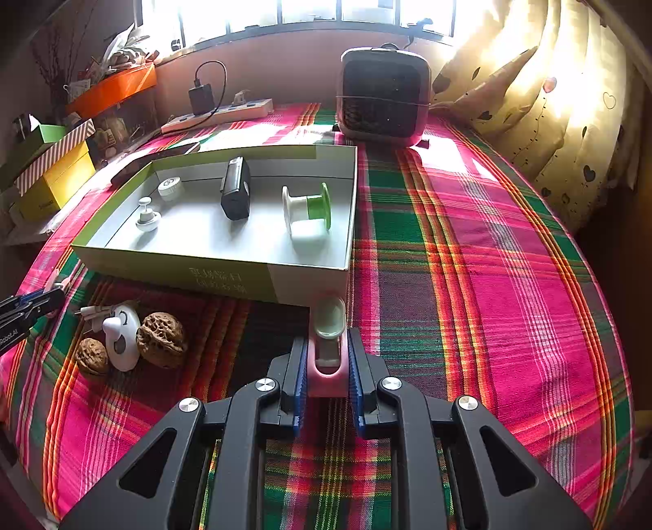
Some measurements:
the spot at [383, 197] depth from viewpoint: 21.4 cm.
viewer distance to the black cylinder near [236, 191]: 17.4 cm.
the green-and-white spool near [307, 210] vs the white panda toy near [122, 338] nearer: The white panda toy.
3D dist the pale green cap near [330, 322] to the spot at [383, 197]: 14.2 cm.
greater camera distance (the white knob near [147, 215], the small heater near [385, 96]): The small heater.
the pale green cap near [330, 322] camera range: 11.6 cm.
